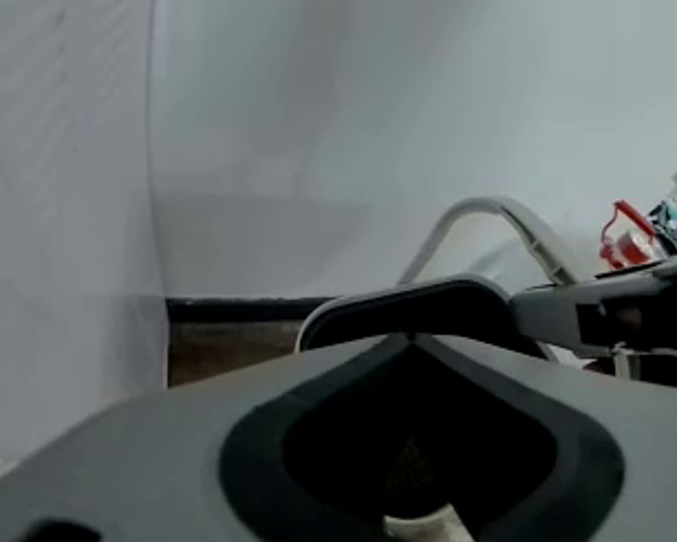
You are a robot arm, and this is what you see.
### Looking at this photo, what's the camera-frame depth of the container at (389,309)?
About 0.203 m from the camera.

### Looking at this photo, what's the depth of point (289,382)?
About 0.087 m from the camera.

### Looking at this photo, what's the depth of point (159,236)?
About 0.445 m from the camera.

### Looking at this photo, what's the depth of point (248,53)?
About 0.251 m from the camera.

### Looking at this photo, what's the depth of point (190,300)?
About 0.608 m from the camera.

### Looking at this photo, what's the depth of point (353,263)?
About 0.596 m from the camera.

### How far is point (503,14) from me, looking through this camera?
0.232 m.

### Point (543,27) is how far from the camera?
Close to 0.245 m.

